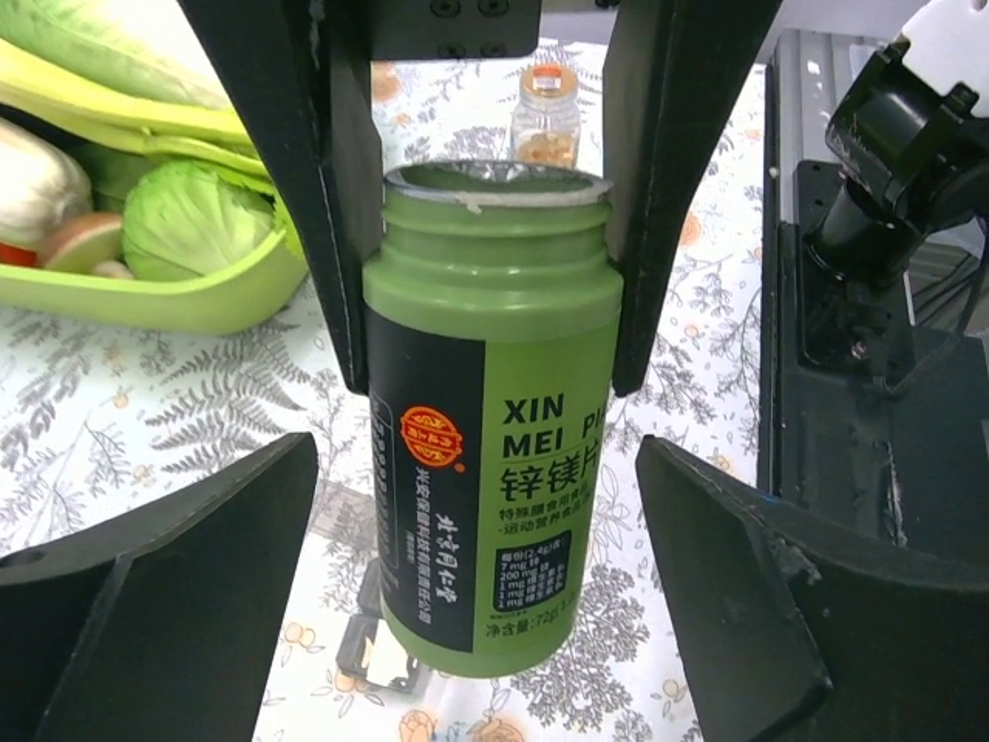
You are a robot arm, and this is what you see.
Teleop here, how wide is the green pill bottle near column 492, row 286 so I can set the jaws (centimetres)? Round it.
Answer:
4 centimetres
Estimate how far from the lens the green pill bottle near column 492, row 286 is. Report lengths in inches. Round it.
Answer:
4 inches
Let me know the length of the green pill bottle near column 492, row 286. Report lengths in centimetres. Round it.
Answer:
11 centimetres
